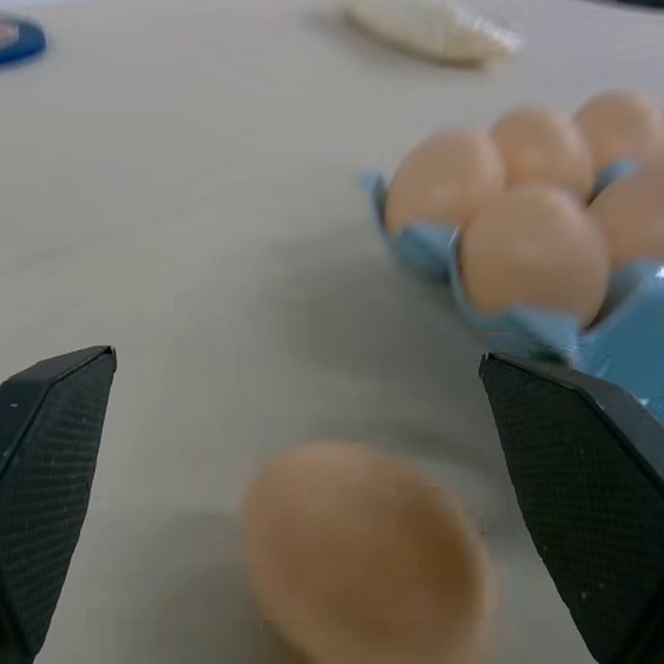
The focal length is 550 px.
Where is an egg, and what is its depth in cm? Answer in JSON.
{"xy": [534, 252], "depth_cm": 15.0}
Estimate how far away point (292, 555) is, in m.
0.10
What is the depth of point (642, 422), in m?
0.07
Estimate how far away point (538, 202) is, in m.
0.16
